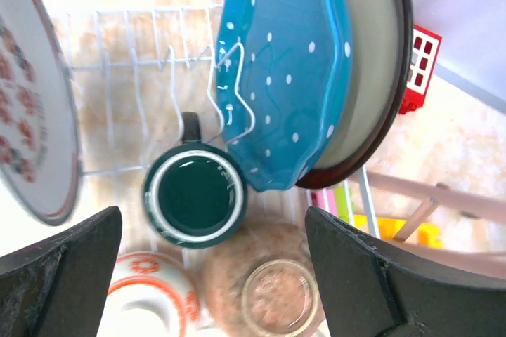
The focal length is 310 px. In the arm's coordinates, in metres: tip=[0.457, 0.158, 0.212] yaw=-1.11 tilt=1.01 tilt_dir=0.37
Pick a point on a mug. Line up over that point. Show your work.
Mug: pixel (195, 194)
Going straight down, the gripper lands at: (198, 212)
Offset right in the image ≈ -0.003 m
Offset up in the image ≈ 0.014 m
Image right, in the arm's axes = (cos(yaw), sin(yaw)) = (cos(-1.11), sin(-1.11)) = (0.445, -0.896)
Image up, in the arm's axes = (-sin(yaw), cos(yaw)) = (0.896, 0.445)
Move = offset right × image right + offset up × image up = -0.003 × (0.445, -0.896) + 0.014 × (0.896, 0.445) = (0.011, 0.009) m
Goal = tip + move = (0.457, 0.158) + (0.011, 0.009) = (0.468, 0.167) m
Length of the move = √(0.011² + 0.009²) = 0.014 m
Lined up already (within 0.02 m)? 0.014 < 0.02, so yes
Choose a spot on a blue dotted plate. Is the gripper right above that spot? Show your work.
Blue dotted plate: pixel (282, 83)
Going straight down, the gripper lands at: (198, 212)
Offset right in the image ≈ 0.063 m
Offset up in the image ≈ 0.099 m
Image right, in the arm's axes = (cos(yaw), sin(yaw)) = (cos(-1.11), sin(-1.11)) = (0.445, -0.896)
Image up, in the arm's axes = (-sin(yaw), cos(yaw)) = (0.896, 0.445)
Move = offset right × image right + offset up × image up = 0.063 × (0.445, -0.896) + 0.099 × (0.896, 0.445) = (0.117, -0.012) m
Goal = tip + move = (0.457, 0.158) + (0.117, -0.012) = (0.574, 0.146) m
Length of the move = √(0.117² + (-0.012)²) = 0.118 m
Lined up (within 0.02 m)? 0.118 ≥ 0.02, so no
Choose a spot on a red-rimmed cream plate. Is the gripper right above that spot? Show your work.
Red-rimmed cream plate: pixel (374, 77)
Going straight down, the gripper lands at: (198, 212)
Offset right in the image ≈ 0.105 m
Offset up in the image ≈ 0.086 m
Image right, in the arm's axes = (cos(yaw), sin(yaw)) = (cos(-1.11), sin(-1.11)) = (0.445, -0.896)
Image up, in the arm's axes = (-sin(yaw), cos(yaw)) = (0.896, 0.445)
Move = offset right × image right + offset up × image up = 0.105 × (0.445, -0.896) + 0.086 × (0.896, 0.445) = (0.124, -0.056) m
Goal = tip + move = (0.457, 0.158) + (0.124, -0.056) = (0.581, 0.102) m
Length of the move = √(0.124² + (-0.056)²) = 0.136 m
Lined up (within 0.02 m)? 0.136 ≥ 0.02, so no
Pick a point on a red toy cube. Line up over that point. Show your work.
Red toy cube: pixel (419, 67)
Going straight down, the gripper lands at: (198, 212)
Offset right in the image ≈ 0.266 m
Offset up in the image ≈ 0.172 m
Image right, in the arm's axes = (cos(yaw), sin(yaw)) = (cos(-1.11), sin(-1.11)) = (0.445, -0.896)
Image up, in the arm's axes = (-sin(yaw), cos(yaw)) = (0.896, 0.445)
Move = offset right × image right + offset up × image up = 0.266 × (0.445, -0.896) + 0.172 × (0.896, 0.445) = (0.272, -0.162) m
Goal = tip + move = (0.457, 0.158) + (0.272, -0.162) = (0.729, -0.004) m
Length of the move = √(0.272² + (-0.162)²) = 0.317 m
Lined up already (within 0.02 m)? 0.317 ≥ 0.02, so no
